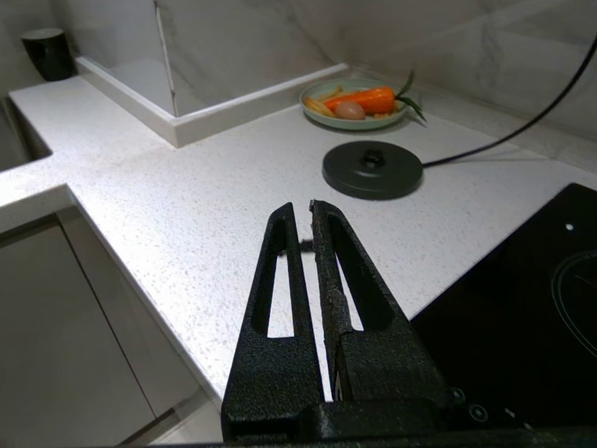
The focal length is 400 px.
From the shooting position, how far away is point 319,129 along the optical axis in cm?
70.4

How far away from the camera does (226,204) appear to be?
0.535 m

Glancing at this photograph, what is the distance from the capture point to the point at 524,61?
60.7cm

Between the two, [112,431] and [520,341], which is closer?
[520,341]

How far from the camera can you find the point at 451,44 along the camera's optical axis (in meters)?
0.678

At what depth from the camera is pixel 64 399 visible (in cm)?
79.7

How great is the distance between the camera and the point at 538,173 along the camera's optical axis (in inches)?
23.06

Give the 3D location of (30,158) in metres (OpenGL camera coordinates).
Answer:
(-0.670, 0.163, -0.955)

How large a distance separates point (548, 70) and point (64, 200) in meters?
0.738

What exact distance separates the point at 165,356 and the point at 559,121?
91.4 cm

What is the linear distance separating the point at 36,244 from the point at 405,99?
655 millimetres

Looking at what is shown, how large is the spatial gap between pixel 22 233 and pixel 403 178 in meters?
0.566

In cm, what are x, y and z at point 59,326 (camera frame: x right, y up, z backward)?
(-43.9, -18.9, -70.3)

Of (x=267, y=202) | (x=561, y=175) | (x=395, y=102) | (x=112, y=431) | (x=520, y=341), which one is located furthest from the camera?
(x=112, y=431)

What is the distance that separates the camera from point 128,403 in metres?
0.941

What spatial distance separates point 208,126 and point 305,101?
7.51 inches

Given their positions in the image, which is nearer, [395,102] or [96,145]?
[96,145]

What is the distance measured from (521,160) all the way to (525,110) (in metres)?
0.086

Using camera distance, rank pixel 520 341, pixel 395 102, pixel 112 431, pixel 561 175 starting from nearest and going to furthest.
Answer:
pixel 520 341
pixel 561 175
pixel 395 102
pixel 112 431

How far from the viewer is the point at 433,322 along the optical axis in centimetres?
38.2

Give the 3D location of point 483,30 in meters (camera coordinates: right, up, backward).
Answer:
(0.284, 0.299, -0.630)

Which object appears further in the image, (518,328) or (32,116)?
(32,116)

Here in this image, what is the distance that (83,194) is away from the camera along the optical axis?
0.553m
